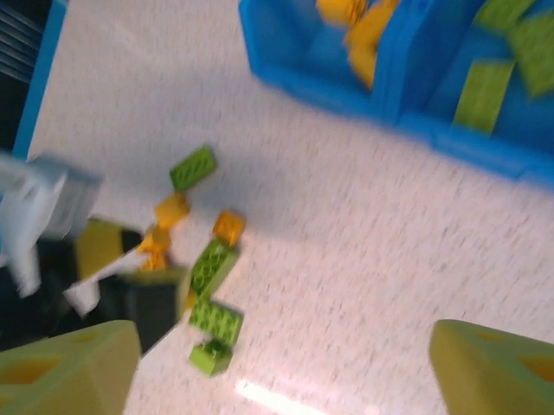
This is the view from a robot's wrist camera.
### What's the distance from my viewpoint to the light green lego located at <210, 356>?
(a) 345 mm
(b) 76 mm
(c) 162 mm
a

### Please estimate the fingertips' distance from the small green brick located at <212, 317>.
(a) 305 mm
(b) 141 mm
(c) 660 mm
a

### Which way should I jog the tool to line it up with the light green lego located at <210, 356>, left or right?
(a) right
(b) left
b

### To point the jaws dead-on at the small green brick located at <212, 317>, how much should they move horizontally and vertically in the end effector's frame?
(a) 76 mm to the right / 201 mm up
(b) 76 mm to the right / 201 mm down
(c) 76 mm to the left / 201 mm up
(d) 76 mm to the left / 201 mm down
d

